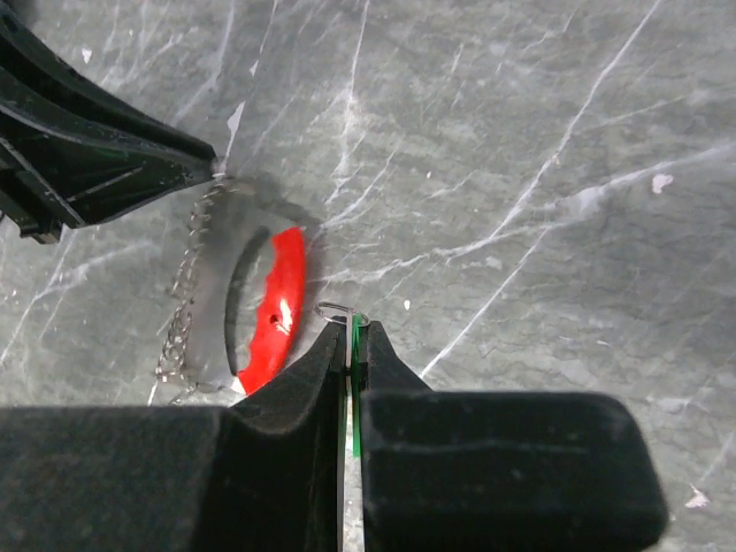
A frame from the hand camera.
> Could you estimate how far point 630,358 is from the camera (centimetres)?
21.5 centimetres
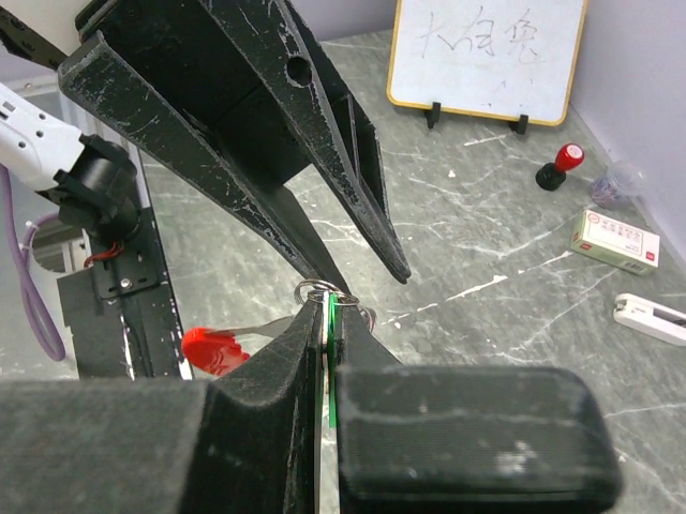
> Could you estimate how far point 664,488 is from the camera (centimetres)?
50.2 centimetres
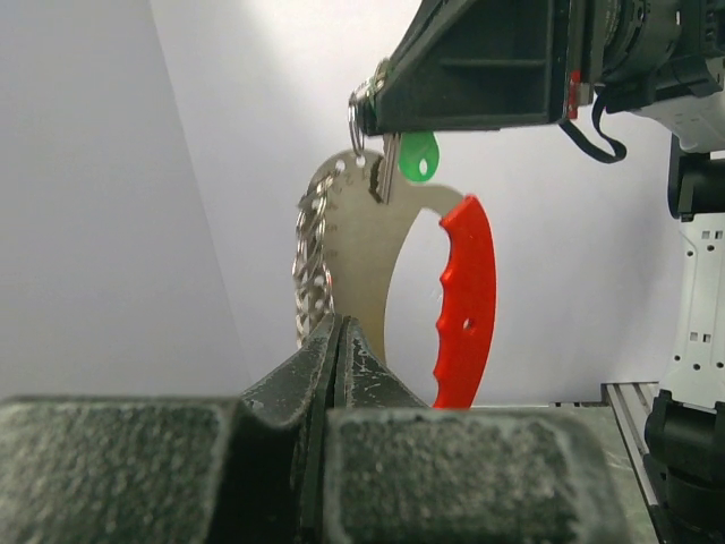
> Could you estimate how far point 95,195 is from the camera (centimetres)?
68.9 centimetres
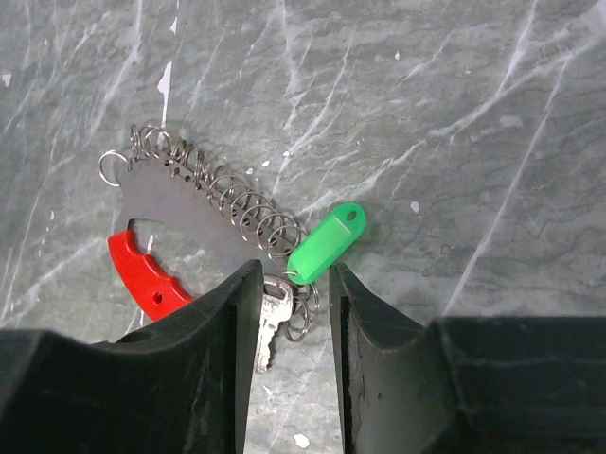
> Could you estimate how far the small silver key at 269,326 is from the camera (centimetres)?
19.4 centimetres
